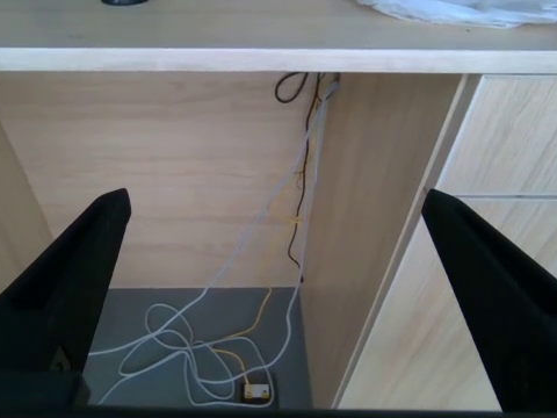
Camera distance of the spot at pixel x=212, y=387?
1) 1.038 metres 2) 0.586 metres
1)
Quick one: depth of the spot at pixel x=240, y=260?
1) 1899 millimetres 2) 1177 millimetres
2)
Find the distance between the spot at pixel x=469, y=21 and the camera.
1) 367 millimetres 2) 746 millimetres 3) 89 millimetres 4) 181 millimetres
1)
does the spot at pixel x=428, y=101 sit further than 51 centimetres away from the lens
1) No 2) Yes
1)
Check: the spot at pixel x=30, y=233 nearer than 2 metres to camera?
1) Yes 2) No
1)
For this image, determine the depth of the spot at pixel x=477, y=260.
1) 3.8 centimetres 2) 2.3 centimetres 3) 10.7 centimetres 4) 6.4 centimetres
3)
